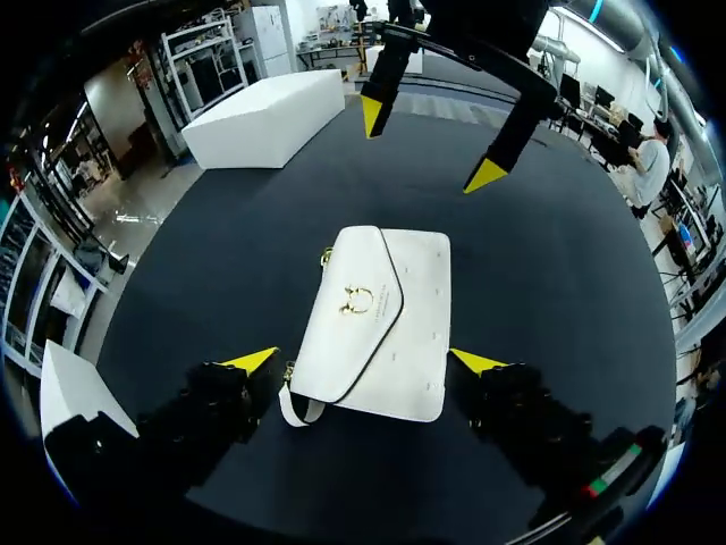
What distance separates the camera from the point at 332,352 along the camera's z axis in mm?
207

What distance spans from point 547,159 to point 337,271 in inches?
27.53

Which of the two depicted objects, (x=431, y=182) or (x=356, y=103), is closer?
(x=431, y=182)

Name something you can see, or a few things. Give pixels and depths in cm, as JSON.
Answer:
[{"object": "gold clasp", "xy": [357, 300], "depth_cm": 23.3}]

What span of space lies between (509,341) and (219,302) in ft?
1.306

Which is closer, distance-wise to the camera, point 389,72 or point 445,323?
point 389,72

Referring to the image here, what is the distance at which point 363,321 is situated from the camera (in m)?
0.221

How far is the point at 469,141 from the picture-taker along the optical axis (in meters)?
0.517

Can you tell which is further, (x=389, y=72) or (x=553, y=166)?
(x=553, y=166)

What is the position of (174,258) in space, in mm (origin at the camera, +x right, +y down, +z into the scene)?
(-363, -24, 359)

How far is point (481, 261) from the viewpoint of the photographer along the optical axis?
316mm

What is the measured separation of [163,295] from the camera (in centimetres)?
31.4

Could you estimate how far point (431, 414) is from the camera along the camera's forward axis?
0.169 metres

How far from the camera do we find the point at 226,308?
0.298 meters

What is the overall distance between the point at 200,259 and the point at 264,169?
0.844 ft

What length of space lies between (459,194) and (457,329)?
0.253 meters

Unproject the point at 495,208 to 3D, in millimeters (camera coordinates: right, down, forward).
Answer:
(239, -113, 376)

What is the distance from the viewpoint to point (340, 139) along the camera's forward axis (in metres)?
0.536
